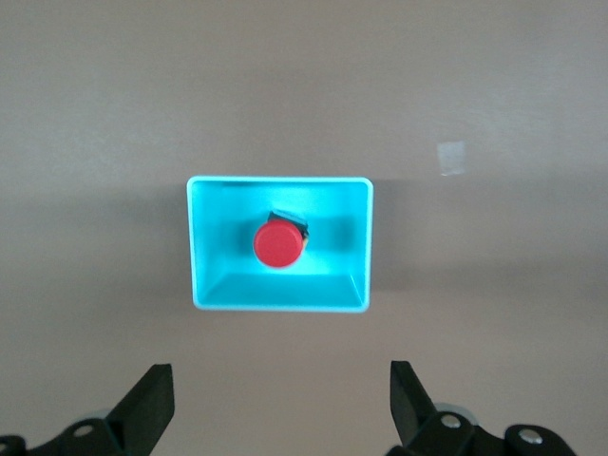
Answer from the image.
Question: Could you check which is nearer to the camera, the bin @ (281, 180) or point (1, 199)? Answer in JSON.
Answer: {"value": "bin @ (281, 180)"}

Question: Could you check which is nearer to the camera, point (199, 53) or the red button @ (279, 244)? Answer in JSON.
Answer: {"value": "red button @ (279, 244)"}

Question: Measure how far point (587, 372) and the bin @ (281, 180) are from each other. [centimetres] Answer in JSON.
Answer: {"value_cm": 37.8}

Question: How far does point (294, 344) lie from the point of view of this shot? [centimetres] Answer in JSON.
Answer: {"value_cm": 38.6}

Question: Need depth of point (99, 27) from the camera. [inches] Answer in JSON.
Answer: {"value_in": 13.1}

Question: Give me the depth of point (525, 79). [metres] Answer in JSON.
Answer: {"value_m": 0.332}

